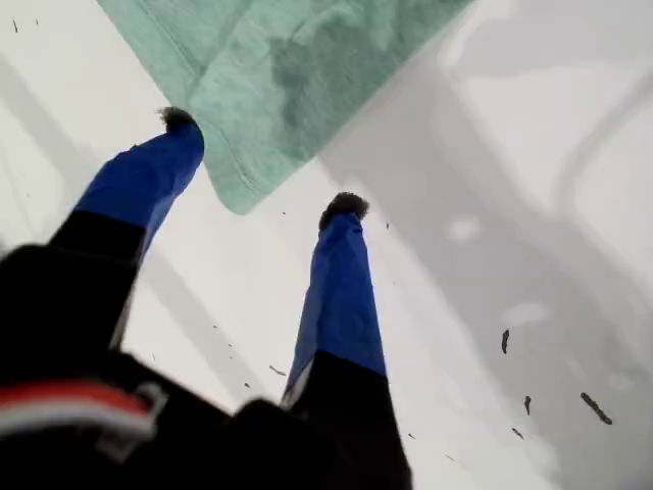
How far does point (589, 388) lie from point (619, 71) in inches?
5.24

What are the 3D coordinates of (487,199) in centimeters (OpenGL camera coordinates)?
(6.4, 1.8, -19.7)

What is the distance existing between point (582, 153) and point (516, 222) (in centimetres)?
3.5

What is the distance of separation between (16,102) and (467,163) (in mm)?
266

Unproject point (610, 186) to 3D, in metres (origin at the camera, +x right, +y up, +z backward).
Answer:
(0.099, 0.020, -0.174)

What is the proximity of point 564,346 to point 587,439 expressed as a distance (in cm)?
5.3

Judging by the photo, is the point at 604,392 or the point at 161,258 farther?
the point at 161,258

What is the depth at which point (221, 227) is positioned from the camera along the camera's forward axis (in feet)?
0.895

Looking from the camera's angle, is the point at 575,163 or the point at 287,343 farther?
the point at 287,343

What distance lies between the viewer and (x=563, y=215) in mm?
187

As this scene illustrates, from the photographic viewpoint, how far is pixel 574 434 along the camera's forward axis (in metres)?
0.233

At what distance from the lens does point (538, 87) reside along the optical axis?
0.170 m

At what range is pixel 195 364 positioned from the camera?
345 mm

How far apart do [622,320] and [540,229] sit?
49 millimetres

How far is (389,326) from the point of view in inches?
9.83

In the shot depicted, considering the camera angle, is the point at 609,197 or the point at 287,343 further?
the point at 287,343

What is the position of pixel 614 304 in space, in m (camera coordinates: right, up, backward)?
(0.112, -0.023, -0.195)

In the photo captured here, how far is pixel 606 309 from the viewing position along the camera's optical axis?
0.649 feet

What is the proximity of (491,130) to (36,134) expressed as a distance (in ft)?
0.873

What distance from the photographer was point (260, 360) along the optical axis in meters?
0.310

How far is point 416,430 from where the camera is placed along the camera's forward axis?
0.274 meters
